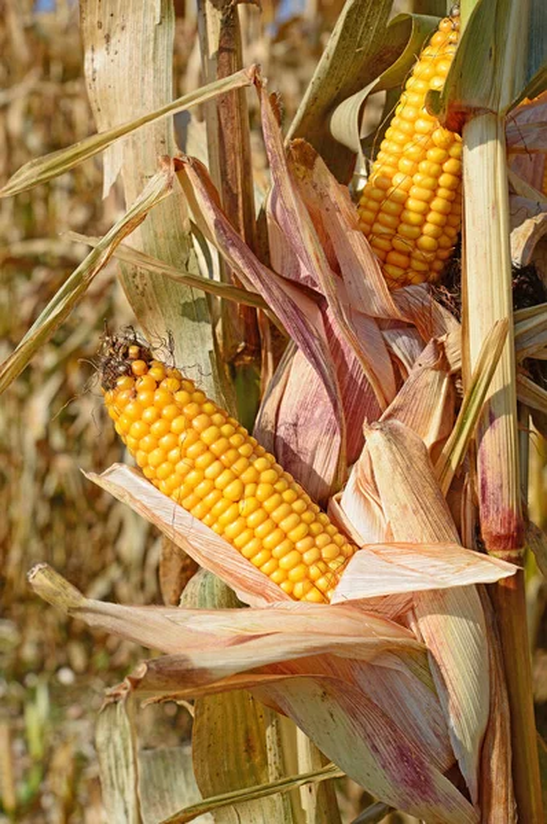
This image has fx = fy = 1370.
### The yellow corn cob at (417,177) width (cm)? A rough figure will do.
4 cm.

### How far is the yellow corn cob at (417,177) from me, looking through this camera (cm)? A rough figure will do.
66 cm.

